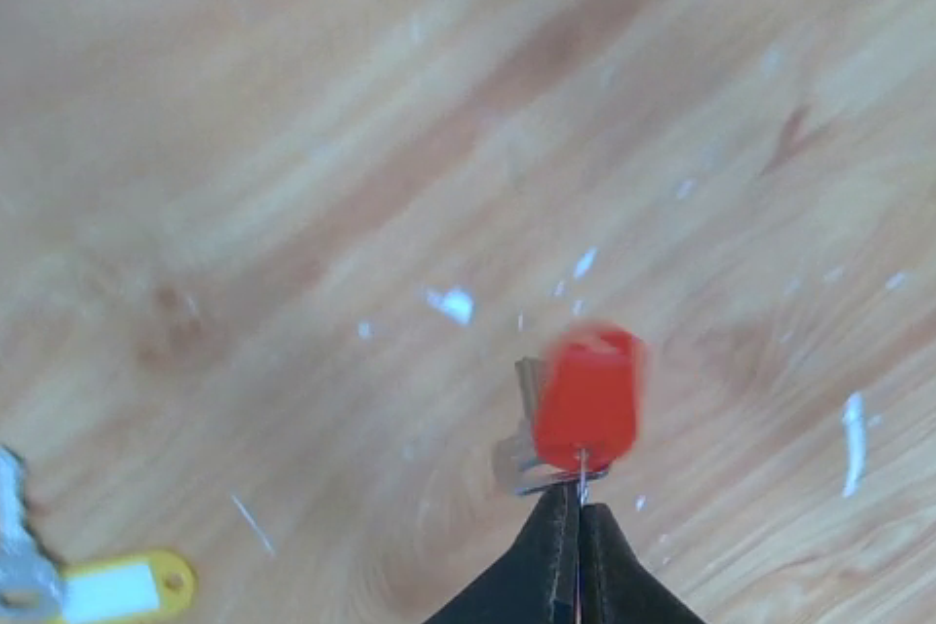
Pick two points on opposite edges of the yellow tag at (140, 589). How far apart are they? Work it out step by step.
Physical size ≈ 4.1 cm
Edge pixels: (63, 603), (194, 580)
Size in pixels = sqrt((194 - 63)^2 + (603 - 580)^2) = 133 px
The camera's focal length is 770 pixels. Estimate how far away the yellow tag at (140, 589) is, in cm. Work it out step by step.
Depth = focal length * physical size / size in pixels = 770 * 4.1 / 133 = 23.7 cm
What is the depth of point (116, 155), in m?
0.218
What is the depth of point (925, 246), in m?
0.242
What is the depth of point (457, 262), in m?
0.231
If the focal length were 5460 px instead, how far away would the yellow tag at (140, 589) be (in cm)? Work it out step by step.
Depth = focal length * physical size / size in pixels = 5460 * 4.1 / 133 = 168.3 cm
